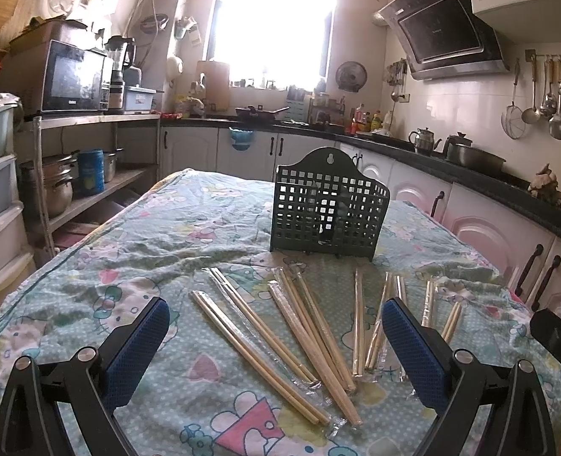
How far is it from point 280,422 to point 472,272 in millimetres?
424

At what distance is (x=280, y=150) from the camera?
5.776ft

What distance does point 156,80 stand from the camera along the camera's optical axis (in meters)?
1.656

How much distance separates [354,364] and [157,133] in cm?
182.5

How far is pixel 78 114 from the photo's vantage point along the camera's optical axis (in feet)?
2.376

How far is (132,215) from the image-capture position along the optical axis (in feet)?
1.482

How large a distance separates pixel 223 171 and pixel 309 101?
1041mm

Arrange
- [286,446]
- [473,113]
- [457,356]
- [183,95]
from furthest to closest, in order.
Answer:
[183,95], [473,113], [286,446], [457,356]

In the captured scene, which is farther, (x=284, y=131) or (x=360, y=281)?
(x=284, y=131)

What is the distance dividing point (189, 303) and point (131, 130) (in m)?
1.798

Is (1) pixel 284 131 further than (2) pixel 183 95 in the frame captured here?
No

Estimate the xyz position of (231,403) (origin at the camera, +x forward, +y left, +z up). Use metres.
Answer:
(0.162, 0.036, -0.132)

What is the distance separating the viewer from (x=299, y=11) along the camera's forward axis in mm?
1876

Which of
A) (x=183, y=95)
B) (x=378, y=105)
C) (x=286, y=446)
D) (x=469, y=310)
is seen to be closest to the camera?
(x=286, y=446)

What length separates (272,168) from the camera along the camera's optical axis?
71.04 inches

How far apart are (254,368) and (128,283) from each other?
180mm

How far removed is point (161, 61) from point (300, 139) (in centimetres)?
129.3

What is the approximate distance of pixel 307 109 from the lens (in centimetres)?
215.7

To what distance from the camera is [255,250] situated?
39.2 cm

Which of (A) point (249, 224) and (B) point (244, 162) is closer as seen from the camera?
(A) point (249, 224)

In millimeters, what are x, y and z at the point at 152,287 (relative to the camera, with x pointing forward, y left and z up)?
(274, 149, -69)

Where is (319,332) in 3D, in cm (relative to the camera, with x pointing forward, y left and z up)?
(24.8, -4.0, -10.5)

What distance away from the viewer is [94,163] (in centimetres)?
90.4
